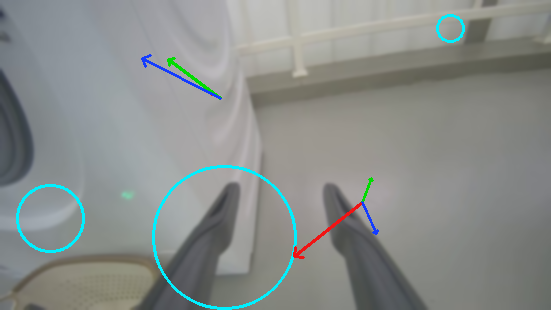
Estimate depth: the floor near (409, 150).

around 61.8cm

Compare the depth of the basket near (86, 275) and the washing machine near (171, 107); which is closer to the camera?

the washing machine

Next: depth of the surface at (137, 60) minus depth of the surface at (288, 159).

around -51.6cm

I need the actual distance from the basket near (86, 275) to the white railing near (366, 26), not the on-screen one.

around 124.5cm

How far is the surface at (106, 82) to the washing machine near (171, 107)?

around 6.1cm

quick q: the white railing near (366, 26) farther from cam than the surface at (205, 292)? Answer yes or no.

yes

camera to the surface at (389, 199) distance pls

around 50.4cm

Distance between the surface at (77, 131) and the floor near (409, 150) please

around 72.6cm

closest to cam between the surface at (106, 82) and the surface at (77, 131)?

the surface at (106, 82)

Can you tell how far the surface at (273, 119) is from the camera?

around 91.0cm

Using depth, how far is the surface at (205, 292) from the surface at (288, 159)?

around 63.5cm

